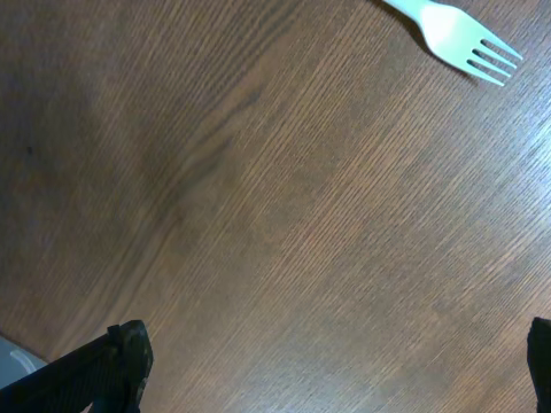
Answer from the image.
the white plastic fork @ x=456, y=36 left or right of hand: right
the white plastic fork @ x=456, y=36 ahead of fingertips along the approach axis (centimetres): 15
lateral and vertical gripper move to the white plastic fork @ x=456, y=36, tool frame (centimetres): right 7, then up 7
